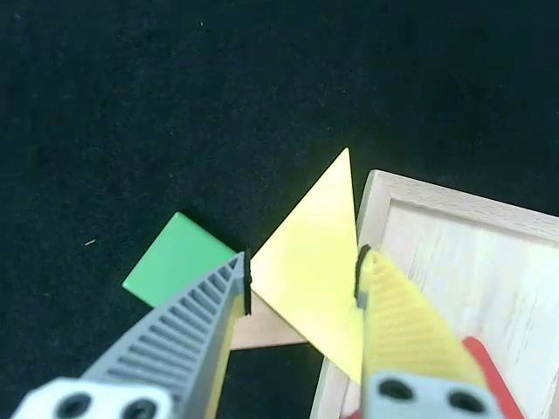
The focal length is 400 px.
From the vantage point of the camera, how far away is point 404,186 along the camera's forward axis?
0.163 metres

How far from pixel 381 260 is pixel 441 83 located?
87 millimetres

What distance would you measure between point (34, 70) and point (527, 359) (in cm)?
23.4

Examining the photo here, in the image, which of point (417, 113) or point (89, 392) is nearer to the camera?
point (89, 392)

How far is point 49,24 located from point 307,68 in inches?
3.93

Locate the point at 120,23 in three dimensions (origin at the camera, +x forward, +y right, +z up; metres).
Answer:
(0.153, -0.057, 0.070)

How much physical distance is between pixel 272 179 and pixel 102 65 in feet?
0.258

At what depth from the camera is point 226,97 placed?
0.517ft

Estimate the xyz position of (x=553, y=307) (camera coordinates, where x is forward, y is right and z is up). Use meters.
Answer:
(0.173, 0.124, -0.045)

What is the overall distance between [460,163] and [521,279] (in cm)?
5.7

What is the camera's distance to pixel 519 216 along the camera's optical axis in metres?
0.168

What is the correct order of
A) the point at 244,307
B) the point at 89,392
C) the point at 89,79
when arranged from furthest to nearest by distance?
the point at 89,79 > the point at 244,307 > the point at 89,392

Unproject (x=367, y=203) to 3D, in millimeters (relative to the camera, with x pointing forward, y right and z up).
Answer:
(162, 40, 0)

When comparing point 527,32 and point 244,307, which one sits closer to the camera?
point 244,307

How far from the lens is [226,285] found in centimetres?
11.0

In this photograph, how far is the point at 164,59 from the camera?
0.155 meters

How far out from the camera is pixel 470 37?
0.545ft

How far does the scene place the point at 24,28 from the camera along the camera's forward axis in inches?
5.90

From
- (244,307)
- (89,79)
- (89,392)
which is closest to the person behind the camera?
(89,392)

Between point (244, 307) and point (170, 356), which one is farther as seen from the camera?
point (244, 307)

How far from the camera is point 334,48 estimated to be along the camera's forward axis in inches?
6.35

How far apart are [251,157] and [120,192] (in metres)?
0.053

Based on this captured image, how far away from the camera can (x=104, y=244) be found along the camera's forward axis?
155 mm
